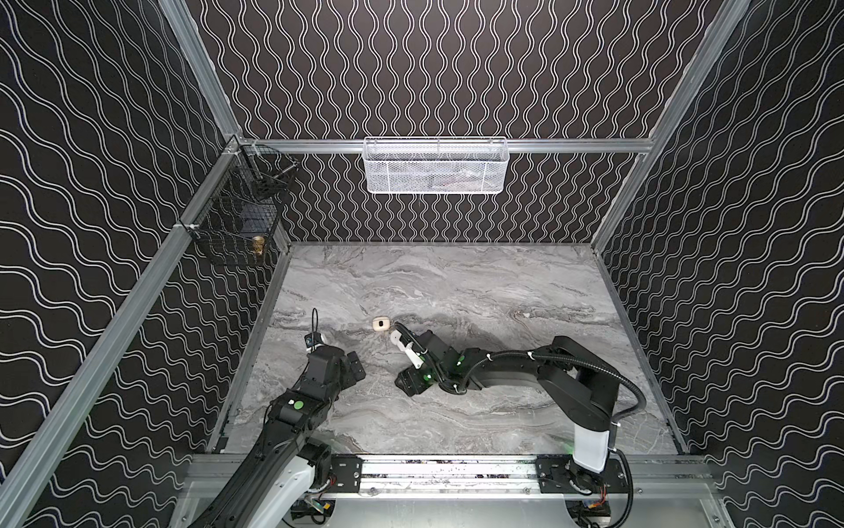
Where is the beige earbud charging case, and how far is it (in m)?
(380, 324), 0.992 m
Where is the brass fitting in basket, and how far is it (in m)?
(258, 240), 0.833 m
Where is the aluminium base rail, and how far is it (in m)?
(383, 476), 0.772 m
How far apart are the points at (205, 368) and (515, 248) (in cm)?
103.2
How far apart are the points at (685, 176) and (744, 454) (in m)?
0.646
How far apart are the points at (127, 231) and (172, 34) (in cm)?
46.7
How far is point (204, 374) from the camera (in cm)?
82.0
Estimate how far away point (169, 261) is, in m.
0.663
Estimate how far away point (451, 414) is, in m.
0.852
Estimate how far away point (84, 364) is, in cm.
51.7
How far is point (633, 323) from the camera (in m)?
1.061
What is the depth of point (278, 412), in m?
0.562
